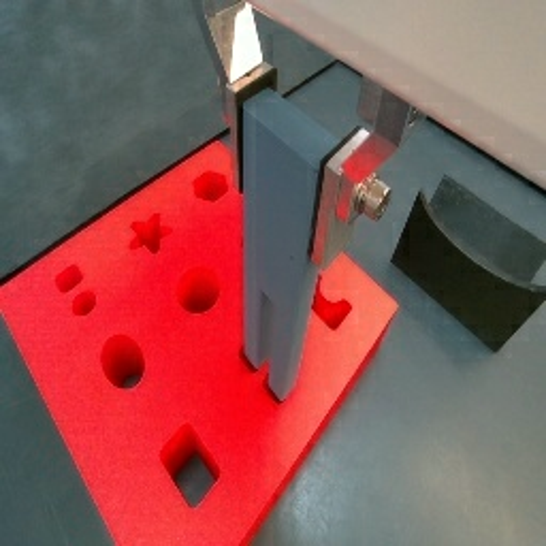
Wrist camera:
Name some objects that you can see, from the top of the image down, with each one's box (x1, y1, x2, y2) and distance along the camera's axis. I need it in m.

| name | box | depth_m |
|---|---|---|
| red board with holes | [0, 143, 397, 546] | 0.246 |
| black curved block | [392, 177, 546, 350] | 0.294 |

